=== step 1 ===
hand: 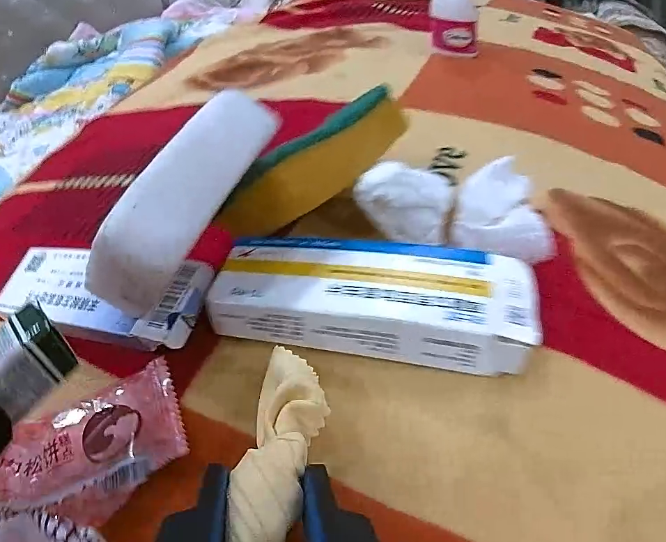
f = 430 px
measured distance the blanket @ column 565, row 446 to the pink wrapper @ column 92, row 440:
17 centimeters
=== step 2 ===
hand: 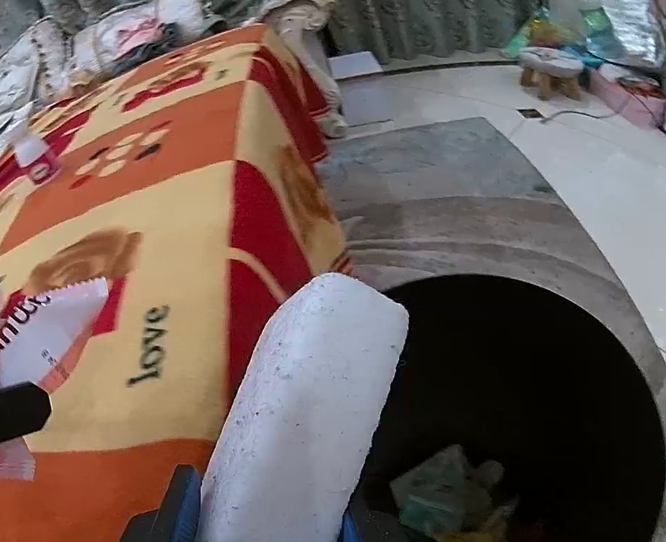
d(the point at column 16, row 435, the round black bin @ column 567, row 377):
27 centimeters
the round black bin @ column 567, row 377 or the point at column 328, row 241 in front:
the round black bin @ column 567, row 377
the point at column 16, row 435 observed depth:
11 centimeters
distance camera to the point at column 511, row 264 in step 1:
16 centimeters
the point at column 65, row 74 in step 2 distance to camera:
134 centimeters
